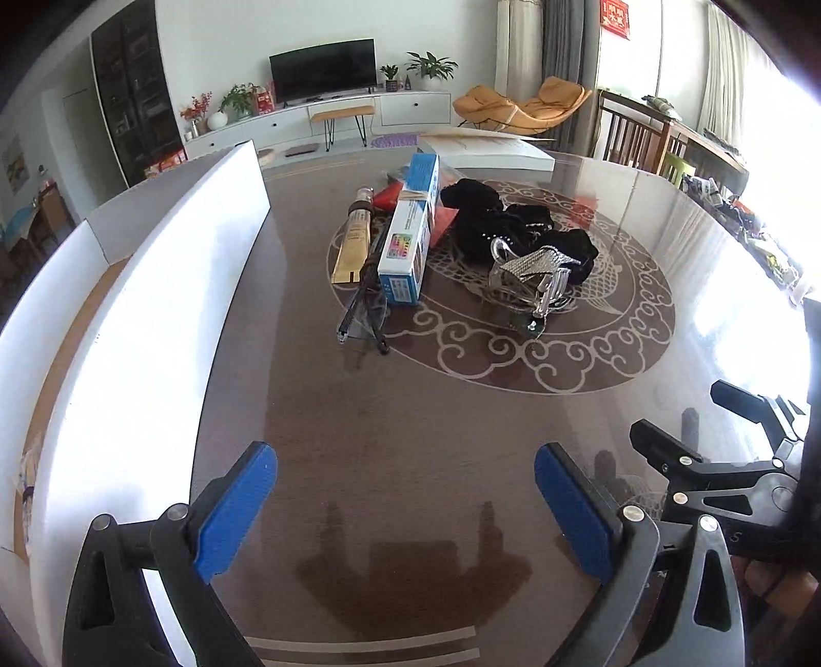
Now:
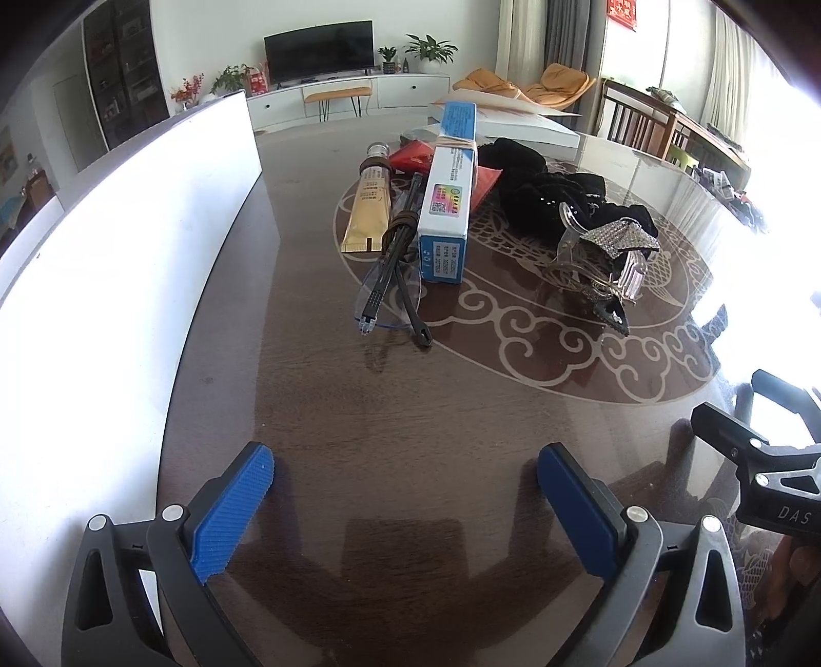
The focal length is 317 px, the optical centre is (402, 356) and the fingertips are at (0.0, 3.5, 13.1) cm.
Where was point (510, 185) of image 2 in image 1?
[463, 223]
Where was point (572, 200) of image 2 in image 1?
[510, 233]
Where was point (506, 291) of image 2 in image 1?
[450, 310]
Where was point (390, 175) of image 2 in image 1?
[371, 216]
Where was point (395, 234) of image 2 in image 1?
[367, 270]
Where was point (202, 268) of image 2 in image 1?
[225, 296]
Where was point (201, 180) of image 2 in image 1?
[222, 225]
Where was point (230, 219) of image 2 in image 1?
[246, 252]
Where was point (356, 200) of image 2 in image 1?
[344, 240]
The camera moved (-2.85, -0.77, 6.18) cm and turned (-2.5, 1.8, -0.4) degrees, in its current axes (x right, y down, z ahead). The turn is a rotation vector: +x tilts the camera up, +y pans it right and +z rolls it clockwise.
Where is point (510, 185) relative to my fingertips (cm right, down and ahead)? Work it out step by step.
Match in image 1: (463, 223)
Lens distortion: too large to triangulate
Depth ≈ 17.8 cm
Right of the camera ≈ 7.1 cm
Down from the camera ≈ -11.2 cm
Offset = (right, down, depth) - fingertips = (7.1, -11.2, 17.8) - (0.0, 3.5, 13.1) = (7.1, -14.7, 4.7) cm
Would closing now pinch that exact spot? no
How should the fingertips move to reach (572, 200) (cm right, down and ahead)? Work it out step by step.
Match in image 1: (510, 233)
Lens distortion: too large to triangulate
Depth ≈ 16.1 cm
Right of the camera ≈ 10.7 cm
Down from the camera ≈ -9.8 cm
Offset = (right, down, depth) - fingertips = (10.7, -9.8, 16.1) - (0.0, 3.5, 13.1) = (10.7, -13.3, 3.0) cm
Would closing now pinch that exact spot? no
